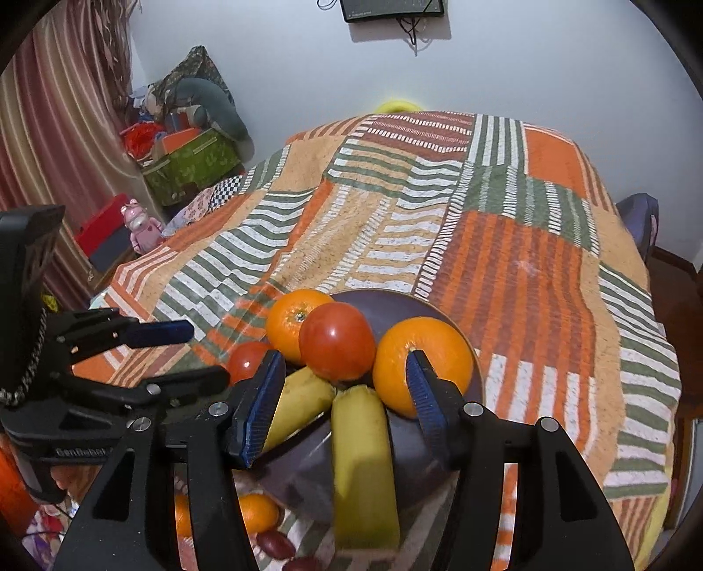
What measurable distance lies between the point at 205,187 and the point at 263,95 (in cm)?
58.0

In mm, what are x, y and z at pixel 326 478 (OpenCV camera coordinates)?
(-12, 129, 154)

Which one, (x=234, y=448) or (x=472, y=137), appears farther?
(x=472, y=137)

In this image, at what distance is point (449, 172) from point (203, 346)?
1.290 feet

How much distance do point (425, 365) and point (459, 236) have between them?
8.33 inches

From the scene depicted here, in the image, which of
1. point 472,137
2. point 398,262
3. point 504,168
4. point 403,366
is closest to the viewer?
point 403,366

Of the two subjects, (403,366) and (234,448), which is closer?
(234,448)

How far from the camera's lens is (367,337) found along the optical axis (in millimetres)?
165

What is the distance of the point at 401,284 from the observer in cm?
25.2

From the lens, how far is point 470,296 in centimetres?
23.8

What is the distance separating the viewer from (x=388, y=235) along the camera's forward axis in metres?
0.324

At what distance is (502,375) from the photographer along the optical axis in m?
0.175

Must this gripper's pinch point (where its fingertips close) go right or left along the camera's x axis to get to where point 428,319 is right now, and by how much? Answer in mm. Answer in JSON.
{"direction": "right", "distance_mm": 53}

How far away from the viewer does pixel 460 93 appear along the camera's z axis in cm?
81.6

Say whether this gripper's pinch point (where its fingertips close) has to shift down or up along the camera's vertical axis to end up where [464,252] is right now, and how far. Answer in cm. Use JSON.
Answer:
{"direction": "up", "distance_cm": 7.7}

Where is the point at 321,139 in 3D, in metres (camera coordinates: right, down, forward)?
(-0.040, -0.270, 0.428)

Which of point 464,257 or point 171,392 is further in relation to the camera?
point 464,257

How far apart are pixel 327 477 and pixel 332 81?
1.348 m

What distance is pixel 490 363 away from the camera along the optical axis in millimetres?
185

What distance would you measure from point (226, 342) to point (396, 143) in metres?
0.384

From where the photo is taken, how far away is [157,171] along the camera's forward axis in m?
1.119

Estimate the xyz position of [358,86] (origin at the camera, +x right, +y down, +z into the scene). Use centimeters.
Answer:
(6.4, -90.5, 95.0)

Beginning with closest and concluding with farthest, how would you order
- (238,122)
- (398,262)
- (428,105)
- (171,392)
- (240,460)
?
1. (240,460)
2. (171,392)
3. (398,262)
4. (428,105)
5. (238,122)

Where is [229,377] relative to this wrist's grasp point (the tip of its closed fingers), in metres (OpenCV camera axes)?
(-0.068, 0.013, 0.013)

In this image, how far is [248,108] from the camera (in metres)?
1.180

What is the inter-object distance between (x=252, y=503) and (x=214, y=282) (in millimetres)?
274

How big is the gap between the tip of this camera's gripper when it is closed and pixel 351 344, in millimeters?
29
